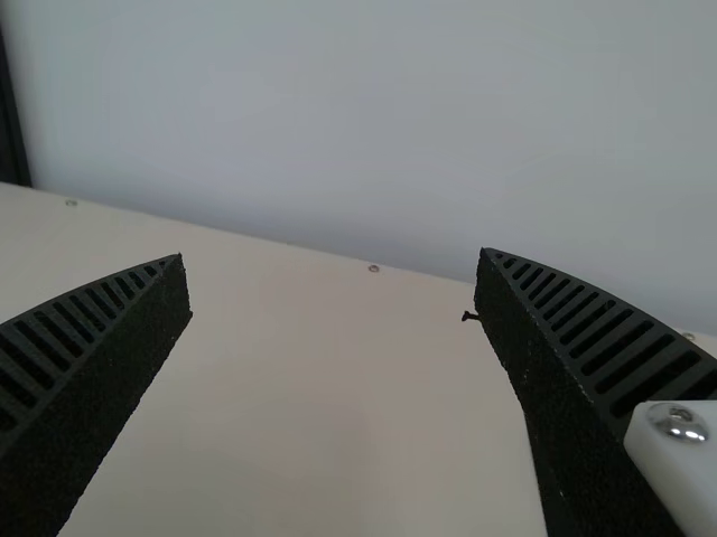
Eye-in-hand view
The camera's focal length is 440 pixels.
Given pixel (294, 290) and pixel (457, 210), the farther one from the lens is pixel (457, 210).
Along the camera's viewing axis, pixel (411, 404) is 15 inches out.
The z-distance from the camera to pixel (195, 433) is 12 inches.
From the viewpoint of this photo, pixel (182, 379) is 14 inches away.
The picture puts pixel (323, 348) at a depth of 17 inches.
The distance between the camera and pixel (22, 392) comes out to 3 inches.
